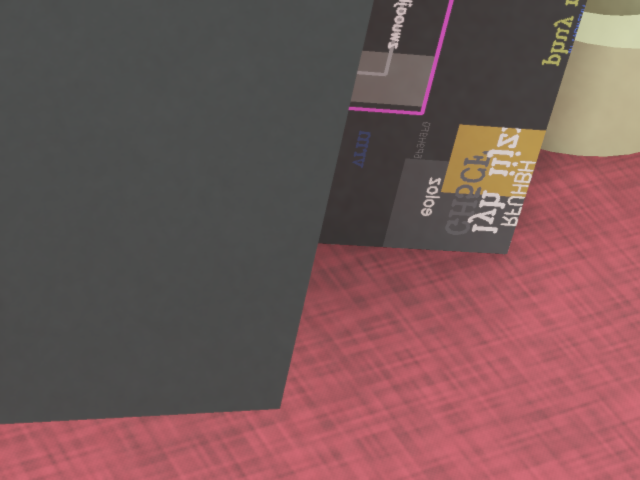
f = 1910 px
the depth at point x=254, y=371?
Around 0.444 m.
the depth at point x=179, y=327?
Around 0.428 m.
the depth at point x=74, y=214?
Around 0.399 m.
the depth at point x=317, y=14?
Around 0.379 m.
